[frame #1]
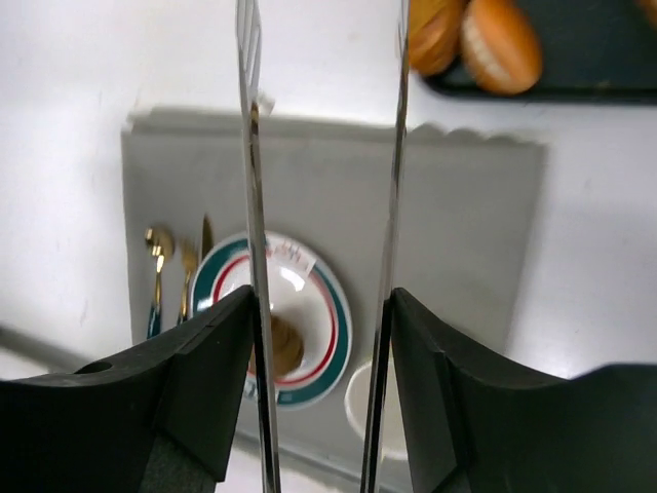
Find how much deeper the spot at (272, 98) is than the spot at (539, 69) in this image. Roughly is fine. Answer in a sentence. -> It's 12 centimetres farther away.
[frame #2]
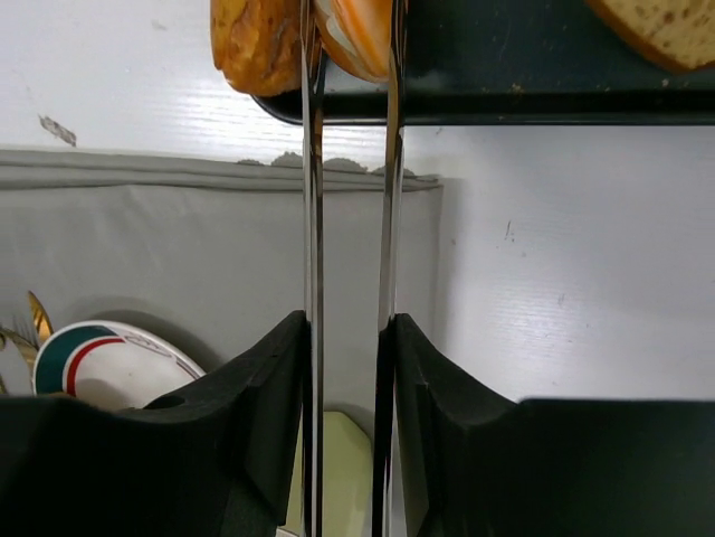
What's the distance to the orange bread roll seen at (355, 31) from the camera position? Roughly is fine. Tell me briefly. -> Close to 18 centimetres.
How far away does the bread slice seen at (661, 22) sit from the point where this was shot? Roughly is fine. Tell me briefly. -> Estimated at 19 centimetres.
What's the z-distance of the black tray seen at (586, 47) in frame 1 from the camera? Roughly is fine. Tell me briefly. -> Somewhere near 32 centimetres.
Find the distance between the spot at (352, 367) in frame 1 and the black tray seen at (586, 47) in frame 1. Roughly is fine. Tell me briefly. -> Roughly 36 centimetres.
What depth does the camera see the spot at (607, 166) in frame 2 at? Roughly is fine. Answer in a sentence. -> That's 24 centimetres.
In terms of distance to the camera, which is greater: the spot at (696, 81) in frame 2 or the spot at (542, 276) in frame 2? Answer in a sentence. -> The farther one is the spot at (542, 276) in frame 2.
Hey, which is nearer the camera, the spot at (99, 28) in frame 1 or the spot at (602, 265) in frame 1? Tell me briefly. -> Closer: the spot at (602, 265) in frame 1
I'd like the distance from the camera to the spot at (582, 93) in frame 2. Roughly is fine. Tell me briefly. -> Close to 23 centimetres.
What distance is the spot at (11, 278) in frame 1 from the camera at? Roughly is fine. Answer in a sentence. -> That's 64 centimetres.
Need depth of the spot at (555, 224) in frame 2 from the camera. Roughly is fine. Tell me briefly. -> 26 centimetres from the camera.
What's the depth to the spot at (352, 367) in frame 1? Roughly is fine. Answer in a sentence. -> That's 43 centimetres.
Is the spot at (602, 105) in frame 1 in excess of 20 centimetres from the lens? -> yep
